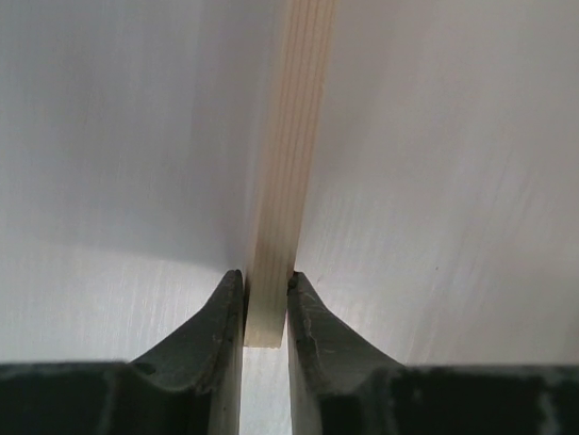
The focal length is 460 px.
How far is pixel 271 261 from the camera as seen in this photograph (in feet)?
0.422

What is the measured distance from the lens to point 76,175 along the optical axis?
13.2 centimetres

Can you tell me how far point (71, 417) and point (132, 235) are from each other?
117mm

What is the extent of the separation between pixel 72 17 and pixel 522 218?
15.5 cm

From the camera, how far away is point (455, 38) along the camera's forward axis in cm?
13.7

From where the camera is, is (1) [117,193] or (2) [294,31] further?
(1) [117,193]

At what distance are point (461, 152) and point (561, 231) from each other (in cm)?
5.4

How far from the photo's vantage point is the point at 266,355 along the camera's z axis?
0.168 meters

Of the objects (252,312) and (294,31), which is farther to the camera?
(252,312)

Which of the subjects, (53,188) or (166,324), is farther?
(166,324)

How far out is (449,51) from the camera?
138 mm

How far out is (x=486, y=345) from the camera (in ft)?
0.606

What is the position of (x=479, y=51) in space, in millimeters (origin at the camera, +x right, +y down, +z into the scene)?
(57, -49, 140)

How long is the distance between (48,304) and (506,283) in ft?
0.535

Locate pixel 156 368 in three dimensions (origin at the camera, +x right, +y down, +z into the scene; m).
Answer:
(-0.021, 0.024, 0.072)

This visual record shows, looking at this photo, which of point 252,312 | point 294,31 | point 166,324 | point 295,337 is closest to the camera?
point 295,337

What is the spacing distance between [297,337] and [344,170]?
0.069 meters

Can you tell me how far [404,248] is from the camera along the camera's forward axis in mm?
161

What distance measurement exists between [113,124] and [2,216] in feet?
0.146

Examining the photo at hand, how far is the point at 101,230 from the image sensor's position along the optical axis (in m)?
0.139

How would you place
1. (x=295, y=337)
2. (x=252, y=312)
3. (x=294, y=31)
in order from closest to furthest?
1. (x=295, y=337)
2. (x=294, y=31)
3. (x=252, y=312)

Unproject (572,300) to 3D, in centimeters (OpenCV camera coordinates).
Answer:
(11.1, 3.3, 18.3)

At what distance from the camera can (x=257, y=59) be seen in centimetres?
12.9
